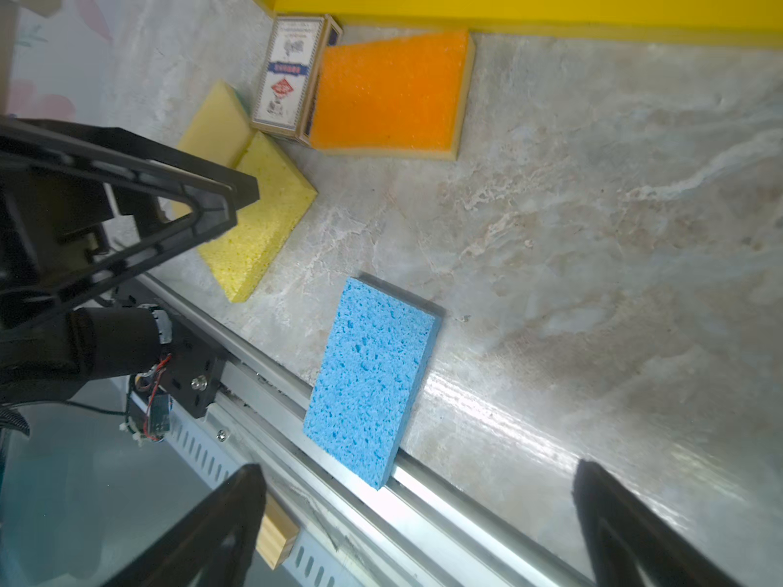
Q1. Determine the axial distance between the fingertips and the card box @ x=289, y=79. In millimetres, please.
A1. 247 millimetres

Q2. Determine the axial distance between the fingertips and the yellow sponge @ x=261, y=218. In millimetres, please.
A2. 212 millimetres

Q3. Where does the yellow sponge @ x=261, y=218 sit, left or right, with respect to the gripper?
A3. Left

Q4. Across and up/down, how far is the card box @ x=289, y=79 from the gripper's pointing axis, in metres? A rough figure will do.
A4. 0.10 metres left; 0.11 metres up

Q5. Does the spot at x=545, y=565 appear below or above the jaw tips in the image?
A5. Below

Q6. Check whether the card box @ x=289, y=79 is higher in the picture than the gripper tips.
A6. Yes

